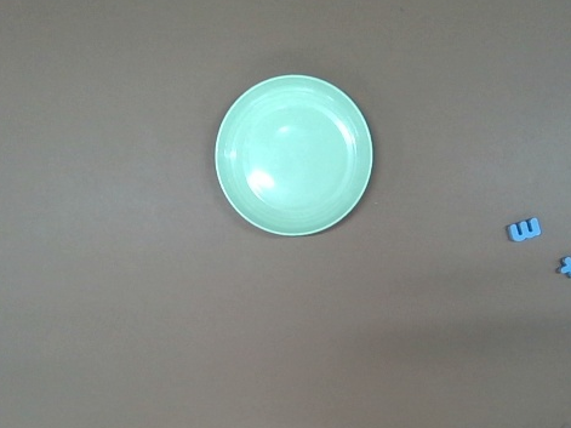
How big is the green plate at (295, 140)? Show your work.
Real span ≈ 19.8 cm
Edge pixels: (293, 75), (293, 234)
Apparent span = 234 - 75 = 159 px
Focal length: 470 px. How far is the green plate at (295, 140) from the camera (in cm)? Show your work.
Distance = focal length * real span / apparent span = 470 * 19.8 / 159 = 58.5 cm
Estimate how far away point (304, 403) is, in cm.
65.9
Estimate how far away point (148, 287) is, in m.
0.65
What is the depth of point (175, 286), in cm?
64.6
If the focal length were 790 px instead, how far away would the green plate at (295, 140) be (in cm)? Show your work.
Distance = focal length * real span / apparent span = 790 * 19.8 / 159 = 98.4 cm
